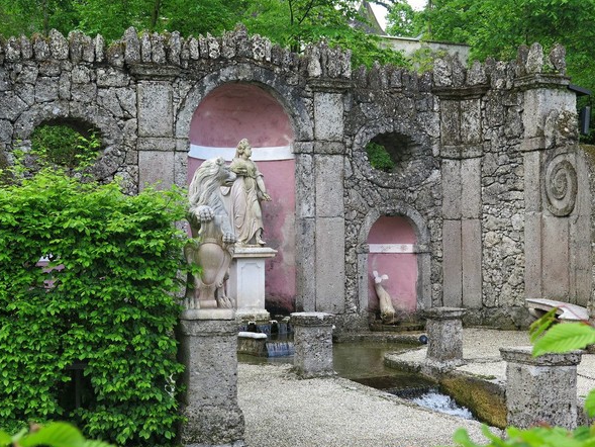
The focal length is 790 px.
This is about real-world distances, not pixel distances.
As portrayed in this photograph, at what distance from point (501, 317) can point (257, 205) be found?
5.01 meters

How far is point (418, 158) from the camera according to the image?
15.3 metres

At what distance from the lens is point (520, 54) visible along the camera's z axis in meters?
14.4

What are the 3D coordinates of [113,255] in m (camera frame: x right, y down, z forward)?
(-1.35, 0.23, 5.84)

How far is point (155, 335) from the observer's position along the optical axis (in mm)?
5903

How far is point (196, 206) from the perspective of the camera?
6593 millimetres

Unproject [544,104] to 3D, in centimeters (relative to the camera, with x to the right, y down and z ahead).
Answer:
(441, -211, 1414)

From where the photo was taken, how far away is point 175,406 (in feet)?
19.6

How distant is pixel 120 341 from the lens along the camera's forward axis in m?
5.80

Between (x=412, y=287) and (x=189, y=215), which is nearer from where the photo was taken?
(x=189, y=215)

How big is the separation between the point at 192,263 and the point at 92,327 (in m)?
0.92

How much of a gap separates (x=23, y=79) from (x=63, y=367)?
855 cm

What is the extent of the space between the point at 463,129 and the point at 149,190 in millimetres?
10037

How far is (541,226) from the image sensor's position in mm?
14093

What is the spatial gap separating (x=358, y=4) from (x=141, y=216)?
624 inches

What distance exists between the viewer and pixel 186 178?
13.8m

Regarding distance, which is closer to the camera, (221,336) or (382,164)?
(221,336)

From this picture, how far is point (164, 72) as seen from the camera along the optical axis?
44.4ft

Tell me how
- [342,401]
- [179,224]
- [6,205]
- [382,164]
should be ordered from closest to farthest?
[6,205], [342,401], [179,224], [382,164]

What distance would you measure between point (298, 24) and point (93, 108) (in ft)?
22.8

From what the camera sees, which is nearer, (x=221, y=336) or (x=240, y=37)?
(x=221, y=336)

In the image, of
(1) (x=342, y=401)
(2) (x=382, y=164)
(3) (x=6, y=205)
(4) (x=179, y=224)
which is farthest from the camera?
(2) (x=382, y=164)

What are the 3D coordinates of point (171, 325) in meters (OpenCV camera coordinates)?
(-0.95, 0.77, 5.99)
